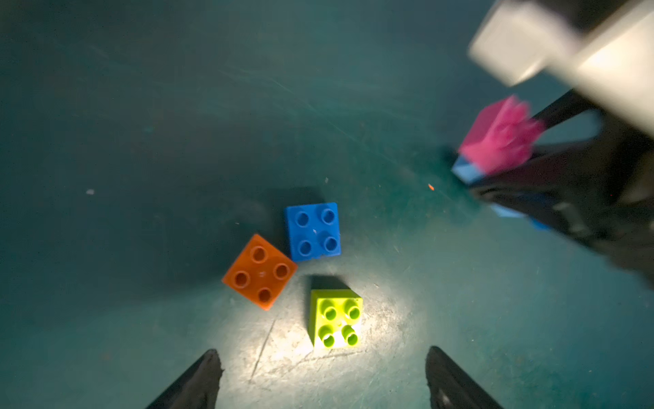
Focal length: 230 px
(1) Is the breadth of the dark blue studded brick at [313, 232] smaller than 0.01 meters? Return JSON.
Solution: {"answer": false}
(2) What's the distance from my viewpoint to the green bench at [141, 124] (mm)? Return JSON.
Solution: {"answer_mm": 128}
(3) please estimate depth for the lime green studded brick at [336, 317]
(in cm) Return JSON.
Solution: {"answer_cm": 14.1}
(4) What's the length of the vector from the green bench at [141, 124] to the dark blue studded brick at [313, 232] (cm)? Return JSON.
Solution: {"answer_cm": 11.2}
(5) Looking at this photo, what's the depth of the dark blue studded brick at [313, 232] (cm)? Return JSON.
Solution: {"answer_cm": 13.8}
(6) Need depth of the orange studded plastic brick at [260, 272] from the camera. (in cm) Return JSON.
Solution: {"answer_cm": 13.0}
